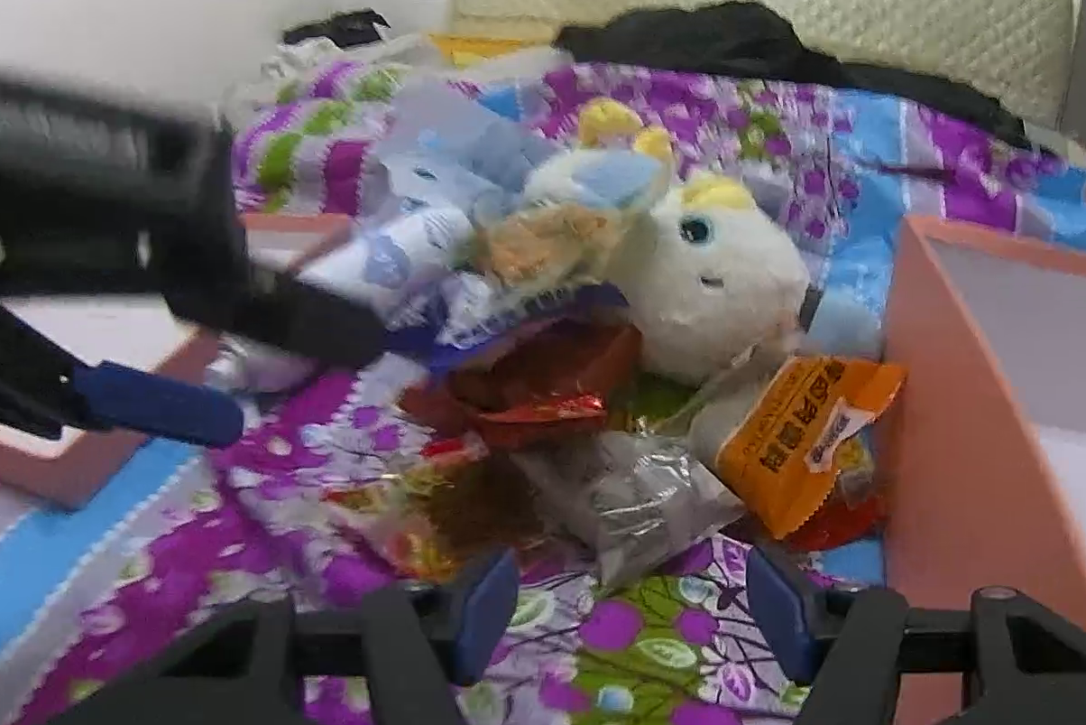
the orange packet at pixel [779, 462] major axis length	85 mm
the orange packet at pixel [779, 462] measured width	43 mm
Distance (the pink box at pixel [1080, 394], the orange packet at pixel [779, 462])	245 mm
